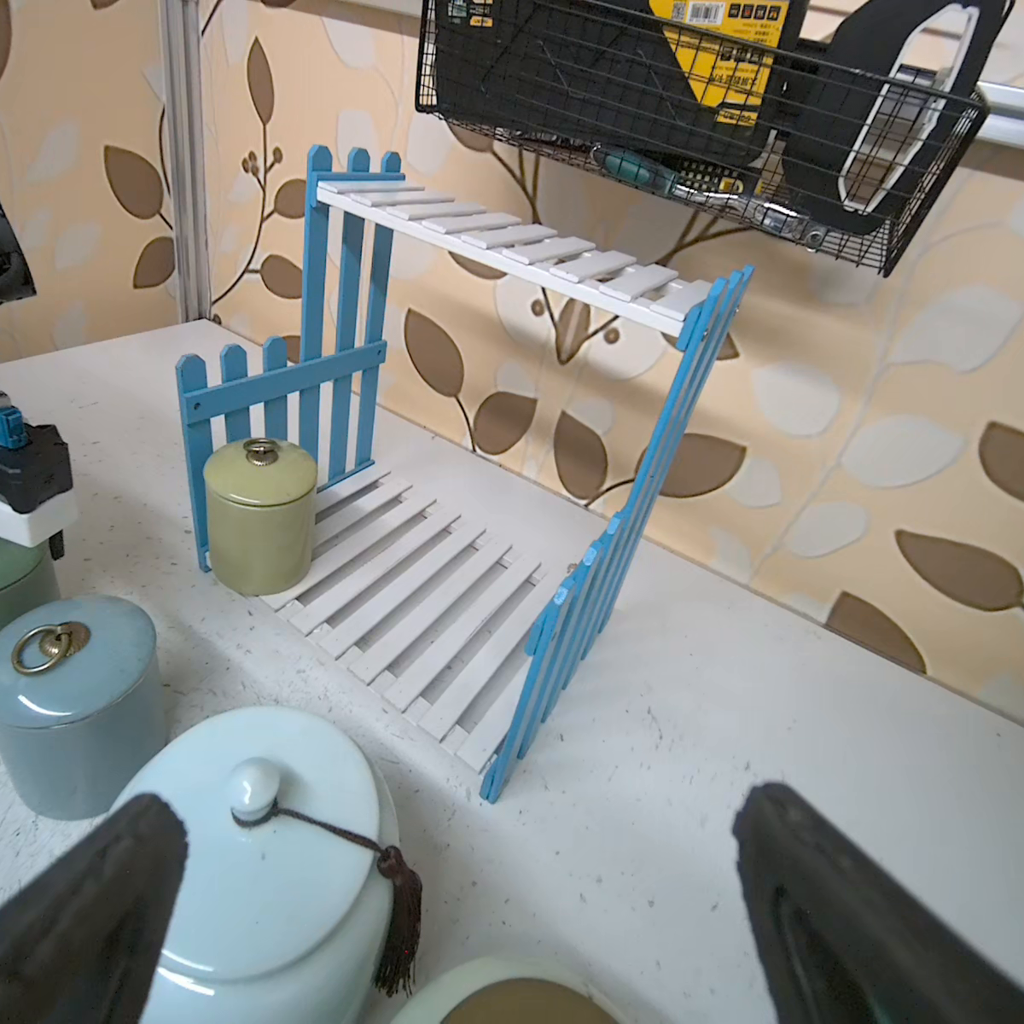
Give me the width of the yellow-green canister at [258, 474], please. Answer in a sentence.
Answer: I'd put it at 2.9 inches.
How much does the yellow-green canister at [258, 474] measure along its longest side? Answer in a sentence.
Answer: I'd say 4.3 inches.
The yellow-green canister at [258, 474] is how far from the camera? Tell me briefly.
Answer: Roughly 16.0 inches from the viewpoint.
